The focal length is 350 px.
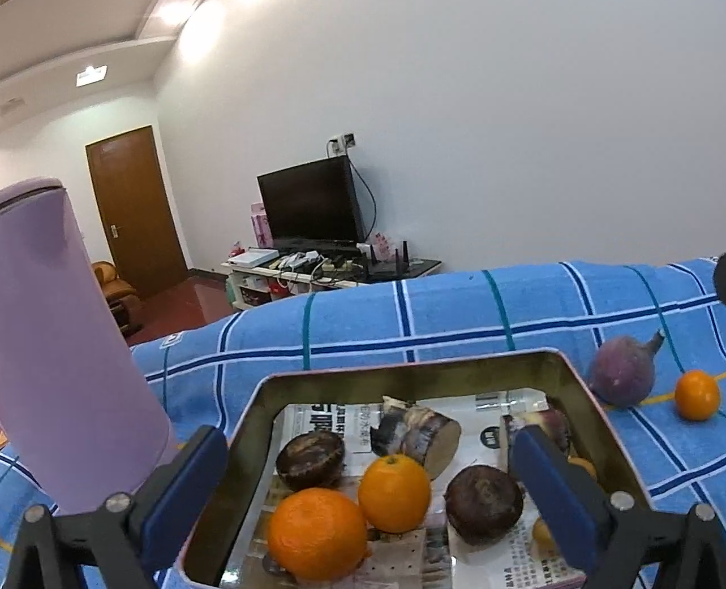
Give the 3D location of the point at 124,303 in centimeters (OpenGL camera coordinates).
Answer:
(-209.1, -2.7, -251.5)

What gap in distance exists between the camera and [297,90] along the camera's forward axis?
5.726 feet

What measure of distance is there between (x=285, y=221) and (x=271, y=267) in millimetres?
301

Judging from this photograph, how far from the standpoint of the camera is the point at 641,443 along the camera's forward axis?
15.3cm

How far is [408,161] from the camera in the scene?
1484 millimetres

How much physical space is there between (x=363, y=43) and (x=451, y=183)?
2.728 ft

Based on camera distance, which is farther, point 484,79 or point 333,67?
point 333,67

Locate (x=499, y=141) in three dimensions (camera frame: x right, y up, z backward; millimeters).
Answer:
(516, 602, -1165)

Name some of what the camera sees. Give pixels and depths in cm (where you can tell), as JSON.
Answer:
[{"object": "purple fruit", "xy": [622, 373], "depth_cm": 17.7}, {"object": "small orange", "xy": [697, 394]}, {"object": "pink tin", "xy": [575, 392], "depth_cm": 17.1}, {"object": "cut brown chunk", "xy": [424, 435], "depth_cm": 16.7}, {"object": "tall lilac tumbler", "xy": [39, 339]}]

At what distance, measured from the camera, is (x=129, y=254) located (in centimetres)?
339.1

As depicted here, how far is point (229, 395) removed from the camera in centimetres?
25.3

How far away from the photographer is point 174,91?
2.803 metres

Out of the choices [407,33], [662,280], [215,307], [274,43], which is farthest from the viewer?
[215,307]

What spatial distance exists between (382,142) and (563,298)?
1474 millimetres

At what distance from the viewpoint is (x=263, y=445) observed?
0.675ft

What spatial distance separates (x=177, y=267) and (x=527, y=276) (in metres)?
4.347

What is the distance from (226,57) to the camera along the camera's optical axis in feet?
6.743

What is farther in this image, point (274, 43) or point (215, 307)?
point (215, 307)
